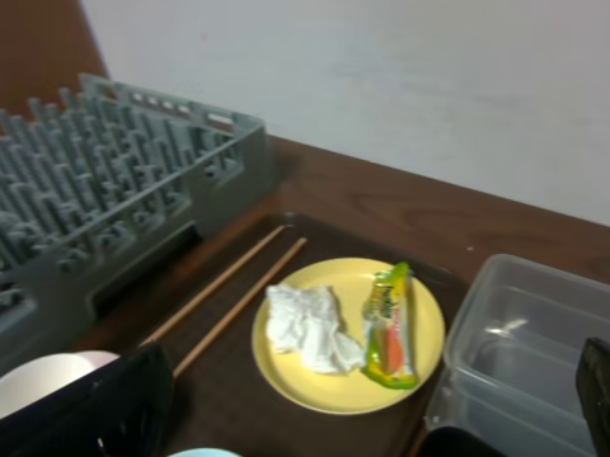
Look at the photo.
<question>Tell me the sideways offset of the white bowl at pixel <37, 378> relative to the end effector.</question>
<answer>265 mm to the left</answer>
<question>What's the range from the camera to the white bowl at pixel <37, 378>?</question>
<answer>Approx. 328 mm</answer>
